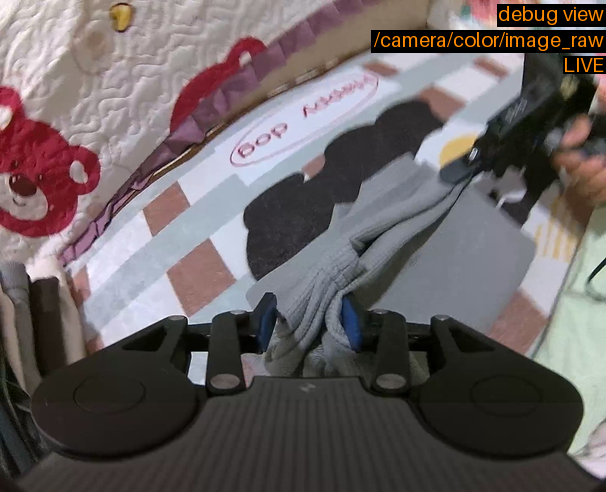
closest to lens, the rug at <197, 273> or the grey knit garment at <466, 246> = the grey knit garment
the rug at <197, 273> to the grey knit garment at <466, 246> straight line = 27.3 cm
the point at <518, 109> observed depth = 16.8 cm
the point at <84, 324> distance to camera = 29.7 cm
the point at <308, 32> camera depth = 37.8 cm
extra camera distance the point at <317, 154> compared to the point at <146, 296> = 5.0 cm
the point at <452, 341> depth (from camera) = 7.7 cm
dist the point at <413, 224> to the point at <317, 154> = 18.8 cm
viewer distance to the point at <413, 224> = 20.2 cm
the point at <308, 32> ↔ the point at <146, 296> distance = 45.8 cm
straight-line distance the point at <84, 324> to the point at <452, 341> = 43.2 cm
